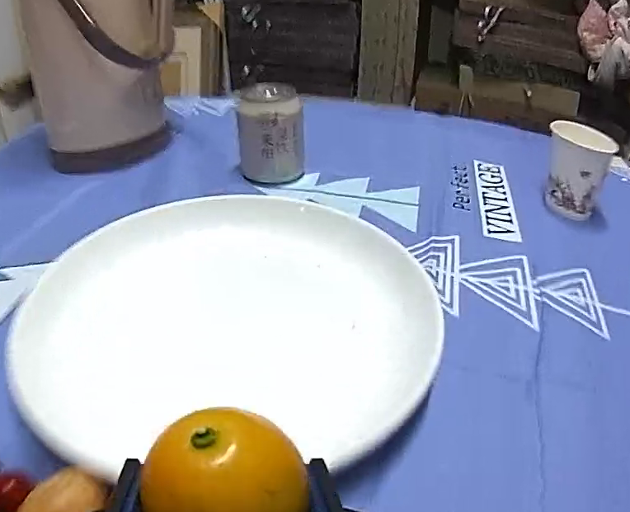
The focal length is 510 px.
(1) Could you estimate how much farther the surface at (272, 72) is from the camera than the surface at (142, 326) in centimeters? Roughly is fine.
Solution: about 117 centimeters
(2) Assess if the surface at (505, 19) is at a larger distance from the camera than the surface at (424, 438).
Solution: yep
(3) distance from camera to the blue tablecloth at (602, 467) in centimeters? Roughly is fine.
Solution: about 24 centimeters
